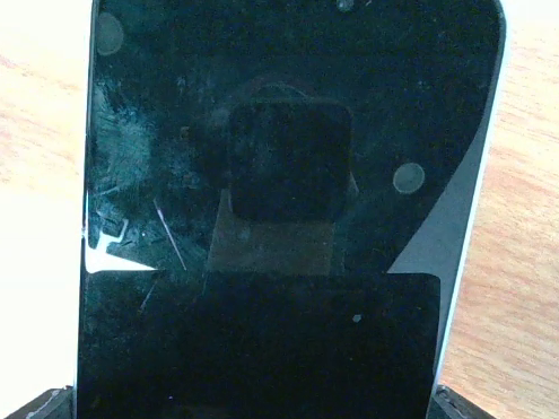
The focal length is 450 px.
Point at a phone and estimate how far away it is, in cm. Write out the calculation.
Location: (287, 136)
Endpoints: (82, 249), (461, 264)
Span in the image = √((461 - 82)² + (264 - 249)²) = 379 px
Actual span ≈ 7.0 cm
Distance from the camera = focal length · actual span / span in the image = 450 · 7.0 / 379 = 8.3 cm
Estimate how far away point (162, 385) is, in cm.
8.8
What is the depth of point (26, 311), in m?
0.207
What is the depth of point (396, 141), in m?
0.076
